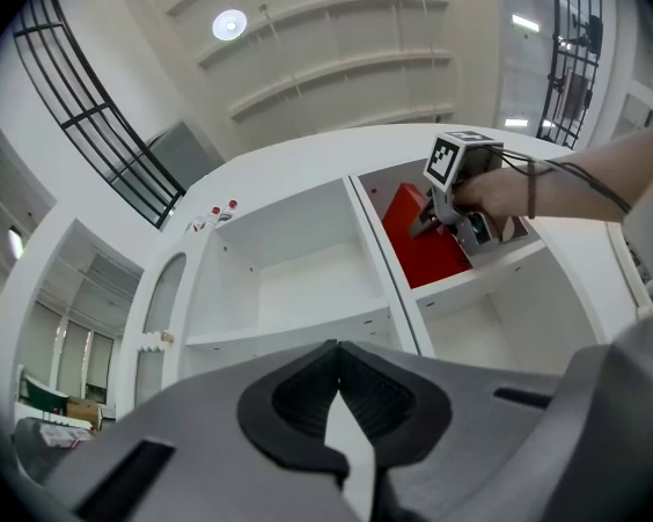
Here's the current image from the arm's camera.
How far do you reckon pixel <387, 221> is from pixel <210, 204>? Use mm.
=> Approx. 1453 mm.
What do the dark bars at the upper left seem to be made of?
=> They seem to be made of metal.
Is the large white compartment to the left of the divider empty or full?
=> The large white compartment to the left of the divider is empty.
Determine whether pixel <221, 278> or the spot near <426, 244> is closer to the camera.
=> The spot near <426, 244>.
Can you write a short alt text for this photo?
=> A wide-angle view past dark gripper jaws shows a white shelving unit, with a person's hand holding another gripper device beside a red object in one compartment.
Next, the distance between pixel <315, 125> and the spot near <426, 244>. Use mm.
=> Approx. 4644 mm.
